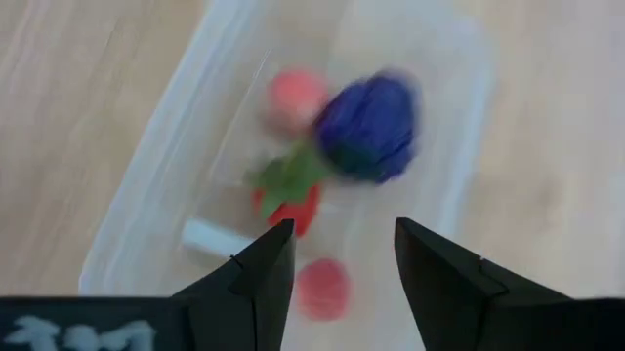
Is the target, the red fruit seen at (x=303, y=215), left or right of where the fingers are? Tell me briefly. Pretty sure it's left.
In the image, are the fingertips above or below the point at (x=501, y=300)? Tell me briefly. The fingertips appear above the point at (x=501, y=300) in the image.
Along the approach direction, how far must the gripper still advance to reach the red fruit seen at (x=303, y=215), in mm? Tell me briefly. About 39 mm.
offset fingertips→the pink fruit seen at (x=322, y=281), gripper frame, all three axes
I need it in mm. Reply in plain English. To get to the pink fruit seen at (x=322, y=281): 6 mm left, 45 mm down and 30 mm forward.
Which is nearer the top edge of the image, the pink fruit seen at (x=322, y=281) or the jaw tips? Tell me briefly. The jaw tips are closer to the top edge than the pink fruit seen at (x=322, y=281).
